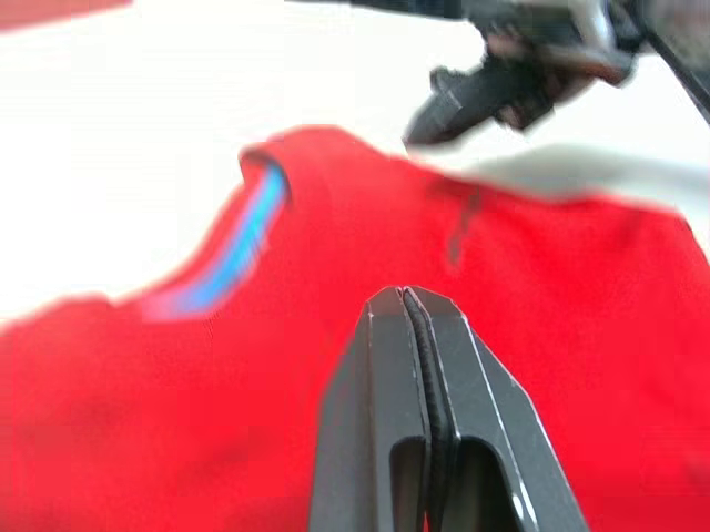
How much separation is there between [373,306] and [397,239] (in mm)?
122

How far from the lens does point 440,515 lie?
6.2 cm

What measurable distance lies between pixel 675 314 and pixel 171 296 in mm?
210

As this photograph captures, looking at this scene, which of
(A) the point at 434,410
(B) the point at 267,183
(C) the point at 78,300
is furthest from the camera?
(B) the point at 267,183

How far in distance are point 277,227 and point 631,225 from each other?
17.8 centimetres

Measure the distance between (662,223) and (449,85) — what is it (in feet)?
0.433

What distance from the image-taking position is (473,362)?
0.220ft

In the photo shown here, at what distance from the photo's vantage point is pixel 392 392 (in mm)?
62

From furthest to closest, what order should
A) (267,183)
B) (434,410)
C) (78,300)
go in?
(267,183) > (78,300) > (434,410)

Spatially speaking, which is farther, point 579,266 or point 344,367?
point 579,266

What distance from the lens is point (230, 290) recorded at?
17.8 cm

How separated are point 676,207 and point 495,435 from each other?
0.858ft

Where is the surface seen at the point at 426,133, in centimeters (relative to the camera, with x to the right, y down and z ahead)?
(4.0, -7.2, 23.9)

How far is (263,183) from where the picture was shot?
0.234m

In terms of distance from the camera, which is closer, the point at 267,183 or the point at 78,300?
the point at 78,300

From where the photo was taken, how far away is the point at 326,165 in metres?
0.245

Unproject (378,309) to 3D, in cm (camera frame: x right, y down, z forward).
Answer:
(0.5, 0.8, 8.0)

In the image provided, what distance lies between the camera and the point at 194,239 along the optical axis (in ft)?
0.667

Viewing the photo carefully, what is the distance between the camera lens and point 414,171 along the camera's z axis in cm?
25.0

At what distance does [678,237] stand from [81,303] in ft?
0.898

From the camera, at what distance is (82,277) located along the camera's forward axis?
0.179 metres

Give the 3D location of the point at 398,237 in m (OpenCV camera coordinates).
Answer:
(0.021, -0.012, 0.201)
